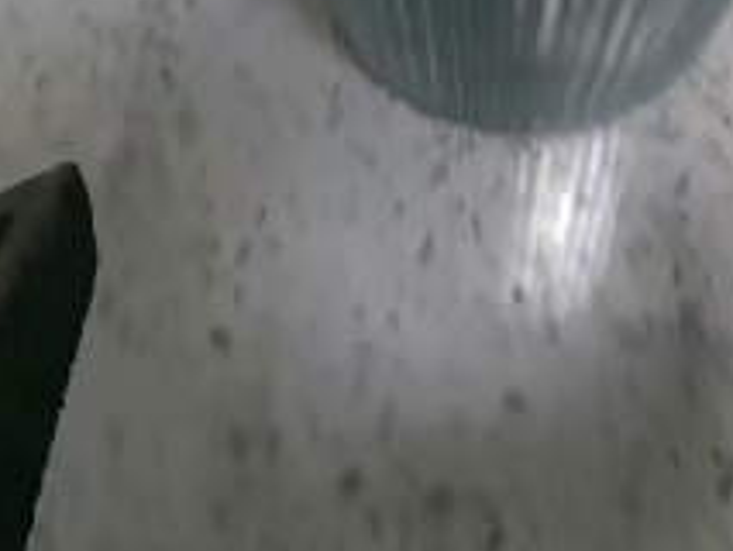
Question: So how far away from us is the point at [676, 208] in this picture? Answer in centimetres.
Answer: 18.1

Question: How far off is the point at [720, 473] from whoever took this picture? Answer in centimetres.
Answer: 16.9

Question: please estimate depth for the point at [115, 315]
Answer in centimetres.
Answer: 18.2

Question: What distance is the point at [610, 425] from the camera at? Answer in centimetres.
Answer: 17.2

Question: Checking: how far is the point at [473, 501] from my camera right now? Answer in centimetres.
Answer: 17.0

